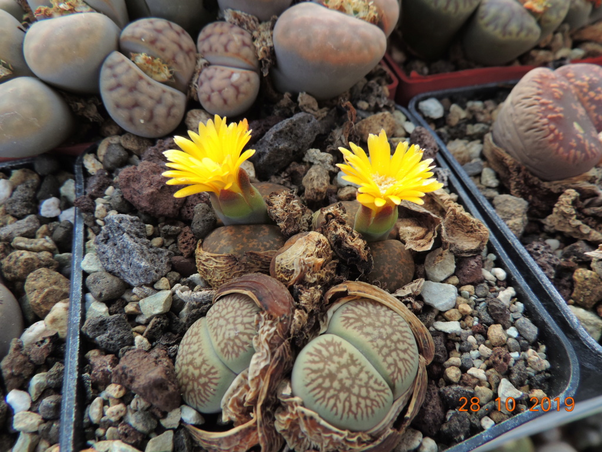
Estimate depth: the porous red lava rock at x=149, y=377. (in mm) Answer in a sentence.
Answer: By my estimate, the porous red lava rock at x=149, y=377 is 81 mm from the camera.
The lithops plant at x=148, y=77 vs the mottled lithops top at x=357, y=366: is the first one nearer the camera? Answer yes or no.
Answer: No.
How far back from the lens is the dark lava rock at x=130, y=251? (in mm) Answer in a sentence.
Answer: From the viewpoint of this photo, the dark lava rock at x=130, y=251 is 104 mm away.
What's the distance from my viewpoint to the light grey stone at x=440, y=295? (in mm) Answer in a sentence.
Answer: The camera is separated from the light grey stone at x=440, y=295 by 105 mm.
